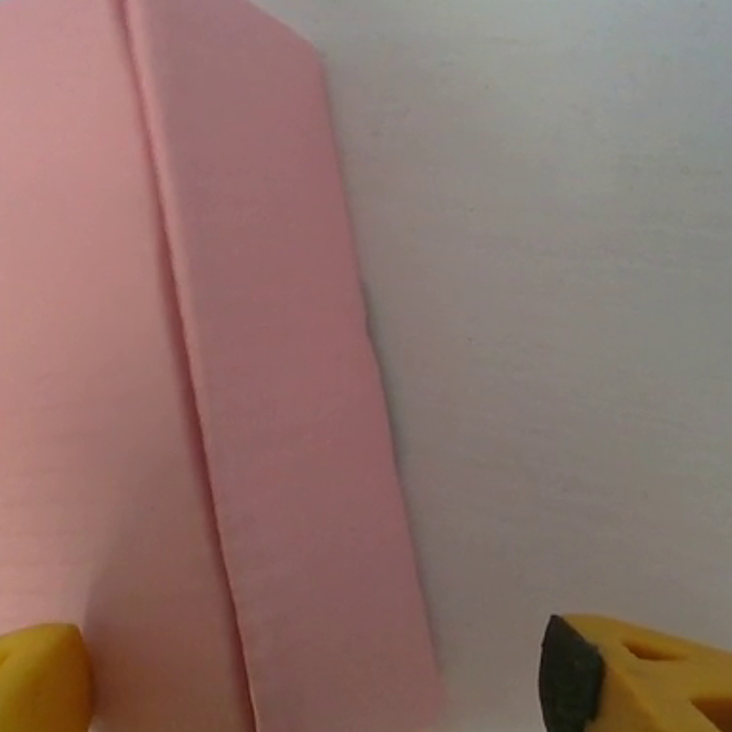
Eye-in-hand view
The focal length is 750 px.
(1) how far the paper box at <37, 366> from gripper fingers
I need it in m.
Solution: 0.051 m.
